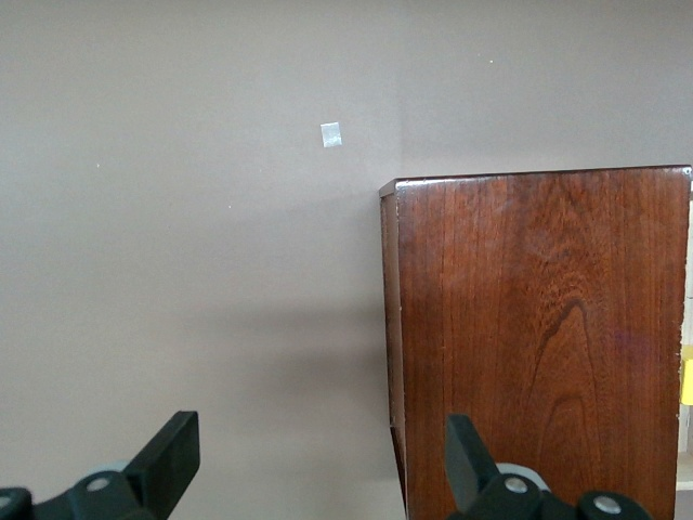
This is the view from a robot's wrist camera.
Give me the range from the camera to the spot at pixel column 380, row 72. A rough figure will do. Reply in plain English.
Estimated at 21 in.
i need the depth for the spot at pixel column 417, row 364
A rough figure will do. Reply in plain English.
It's 15 in away.
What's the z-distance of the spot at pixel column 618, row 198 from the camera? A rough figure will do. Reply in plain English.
It's roughly 14 in from the lens.
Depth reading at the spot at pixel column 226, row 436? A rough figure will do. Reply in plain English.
Somewhere near 24 in.
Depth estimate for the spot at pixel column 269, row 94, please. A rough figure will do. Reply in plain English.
22 in.
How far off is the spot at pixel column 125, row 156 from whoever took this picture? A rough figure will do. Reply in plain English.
It's roughly 22 in from the lens.
